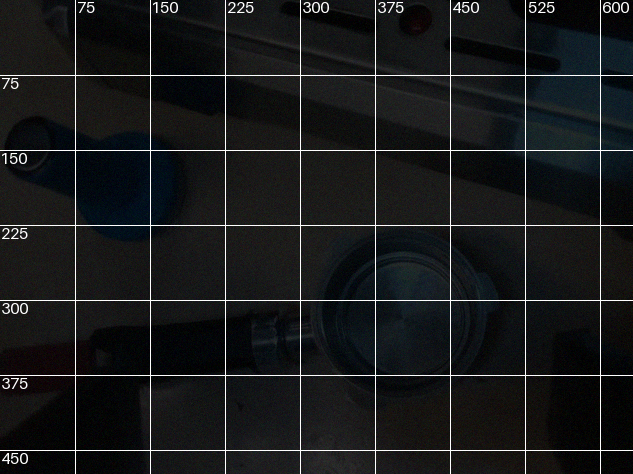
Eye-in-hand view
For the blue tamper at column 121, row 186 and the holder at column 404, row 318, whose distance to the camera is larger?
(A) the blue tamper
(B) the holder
(A)
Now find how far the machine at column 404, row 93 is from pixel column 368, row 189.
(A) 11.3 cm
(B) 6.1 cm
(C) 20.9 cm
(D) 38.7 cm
(B)
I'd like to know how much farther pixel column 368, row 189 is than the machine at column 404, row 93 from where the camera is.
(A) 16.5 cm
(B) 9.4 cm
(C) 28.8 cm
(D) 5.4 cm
(D)
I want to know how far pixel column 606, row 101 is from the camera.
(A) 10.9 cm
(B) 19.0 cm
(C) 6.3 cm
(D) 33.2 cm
(B)
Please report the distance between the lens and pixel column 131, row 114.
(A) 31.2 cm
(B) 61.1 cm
(A)
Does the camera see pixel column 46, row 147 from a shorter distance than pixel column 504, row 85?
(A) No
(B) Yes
(A)
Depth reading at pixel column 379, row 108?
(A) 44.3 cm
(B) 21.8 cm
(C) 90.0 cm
(B)
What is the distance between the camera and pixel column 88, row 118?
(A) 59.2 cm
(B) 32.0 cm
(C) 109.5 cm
(B)
